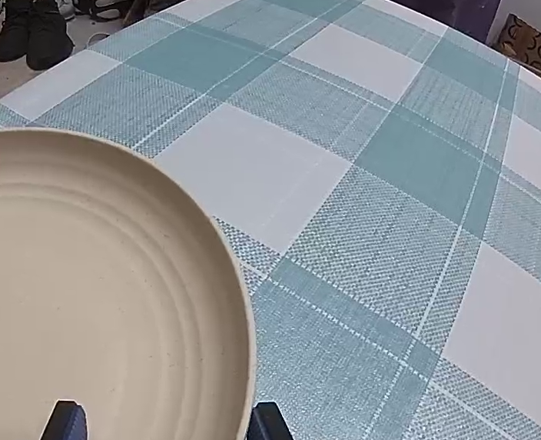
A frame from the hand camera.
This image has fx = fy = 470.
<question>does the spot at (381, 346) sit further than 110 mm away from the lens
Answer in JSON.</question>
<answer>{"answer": true}</answer>
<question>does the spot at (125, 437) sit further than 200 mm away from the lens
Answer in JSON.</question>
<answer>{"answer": false}</answer>
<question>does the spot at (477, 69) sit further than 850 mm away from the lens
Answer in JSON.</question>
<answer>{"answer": false}</answer>
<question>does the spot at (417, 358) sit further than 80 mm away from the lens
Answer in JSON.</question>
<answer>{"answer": true}</answer>
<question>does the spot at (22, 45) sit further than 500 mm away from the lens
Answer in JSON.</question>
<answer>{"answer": true}</answer>
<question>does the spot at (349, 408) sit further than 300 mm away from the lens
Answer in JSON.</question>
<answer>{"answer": false}</answer>
